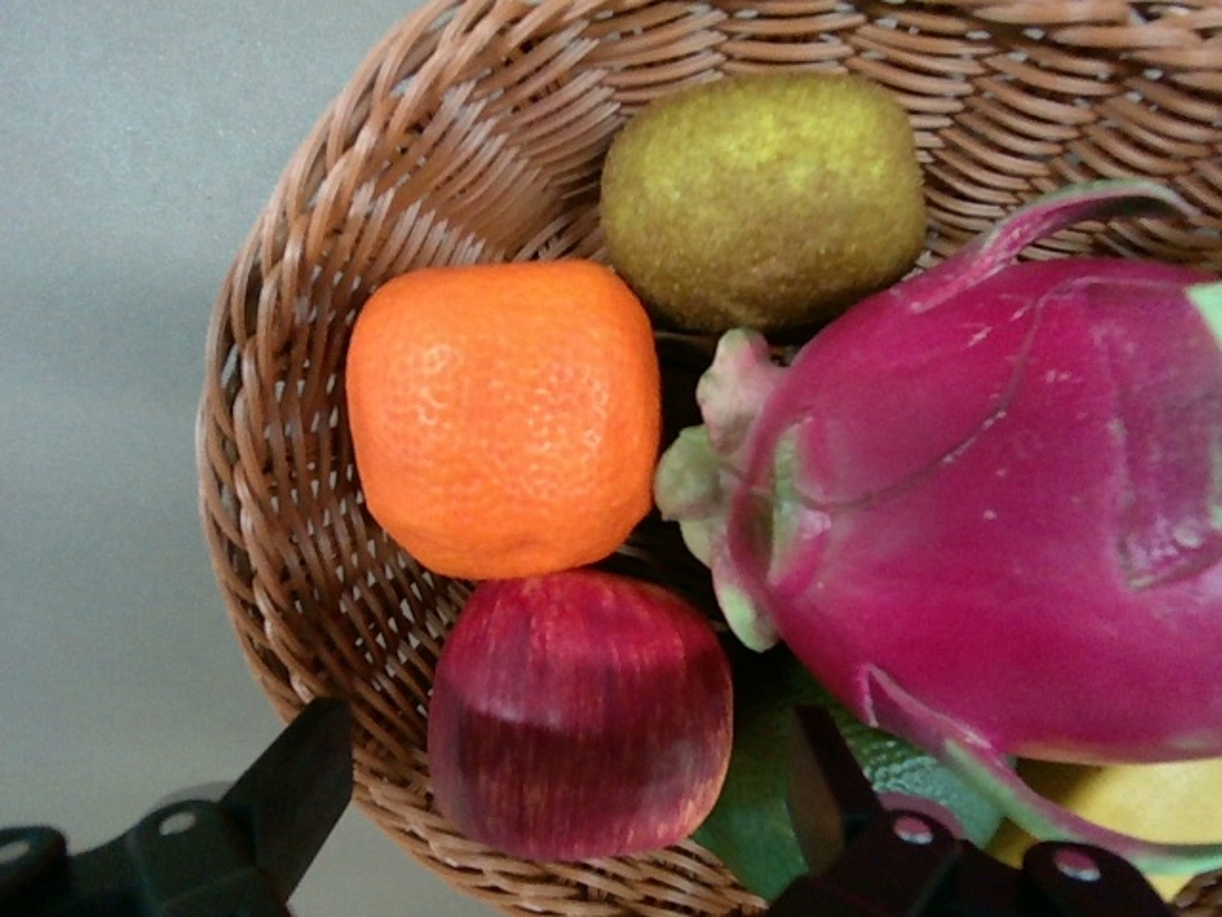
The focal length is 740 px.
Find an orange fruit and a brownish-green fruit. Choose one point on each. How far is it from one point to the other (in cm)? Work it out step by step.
Orange fruit: pixel (503, 381), depth: about 13.9 cm
Brownish-green fruit: pixel (766, 201), depth: about 14.0 cm
Offset across the image: about 6.0 cm
Depth offset = 14.0 - 13.9 = 0.1 cm
Distance = sqrt(offset across the image^2 + depth offset^2) = sqrt(6.0^2 + 0.1^2) = 6.0 cm
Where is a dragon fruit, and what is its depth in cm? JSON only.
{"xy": [961, 505], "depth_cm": 11.6}
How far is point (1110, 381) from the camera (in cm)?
11.0
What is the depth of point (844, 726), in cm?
16.6
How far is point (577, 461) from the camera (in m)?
0.144
